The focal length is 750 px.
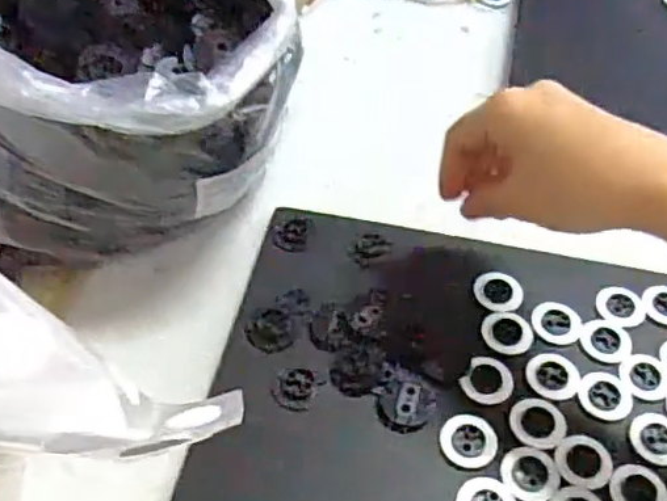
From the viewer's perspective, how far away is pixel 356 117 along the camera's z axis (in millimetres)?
544

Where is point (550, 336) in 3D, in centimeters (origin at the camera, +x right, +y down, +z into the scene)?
(12.2, 4.8, 41.2)

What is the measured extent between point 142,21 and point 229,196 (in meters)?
0.11

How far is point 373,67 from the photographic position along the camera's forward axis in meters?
0.59

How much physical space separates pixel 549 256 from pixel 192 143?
0.23m

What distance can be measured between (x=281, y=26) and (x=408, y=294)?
161 millimetres

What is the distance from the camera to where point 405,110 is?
55.5cm

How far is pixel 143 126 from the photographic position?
0.35 meters

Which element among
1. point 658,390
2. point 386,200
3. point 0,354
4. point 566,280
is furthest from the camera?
point 386,200

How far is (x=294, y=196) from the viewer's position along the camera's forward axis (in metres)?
0.48

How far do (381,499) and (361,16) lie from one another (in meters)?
0.42

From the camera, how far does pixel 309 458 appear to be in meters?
0.36

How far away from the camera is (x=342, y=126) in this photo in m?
0.54

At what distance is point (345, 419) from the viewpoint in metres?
0.38

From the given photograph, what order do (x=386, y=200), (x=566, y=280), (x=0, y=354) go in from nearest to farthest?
(x=0, y=354), (x=566, y=280), (x=386, y=200)

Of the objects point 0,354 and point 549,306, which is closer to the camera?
point 0,354

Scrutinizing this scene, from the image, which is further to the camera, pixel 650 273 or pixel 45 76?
pixel 650 273

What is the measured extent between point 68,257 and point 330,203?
157 millimetres

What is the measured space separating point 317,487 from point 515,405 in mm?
111

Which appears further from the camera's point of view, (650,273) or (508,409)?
(650,273)

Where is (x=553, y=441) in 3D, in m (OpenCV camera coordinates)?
(0.111, 0.097, 0.370)

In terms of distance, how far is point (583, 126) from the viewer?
13.12 inches

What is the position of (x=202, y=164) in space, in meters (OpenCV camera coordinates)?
(-0.064, -0.043, 0.376)
